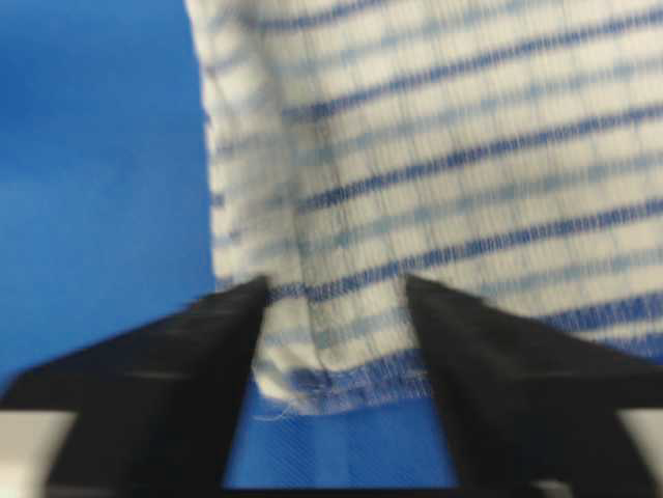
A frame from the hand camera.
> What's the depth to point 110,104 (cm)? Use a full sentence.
The estimated depth of point 110,104 from the camera is 23.5 cm.
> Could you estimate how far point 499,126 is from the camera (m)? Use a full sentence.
From where the picture was taken, point 499,126 is about 0.208 m away.
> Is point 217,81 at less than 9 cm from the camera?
No
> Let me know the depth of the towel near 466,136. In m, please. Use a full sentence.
Relative to the camera, the towel near 466,136 sits at a depth of 0.209 m.
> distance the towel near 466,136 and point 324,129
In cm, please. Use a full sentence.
Between the towel near 466,136 and point 324,129, the distance is 4.5 cm.
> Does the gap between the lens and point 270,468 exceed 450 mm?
No
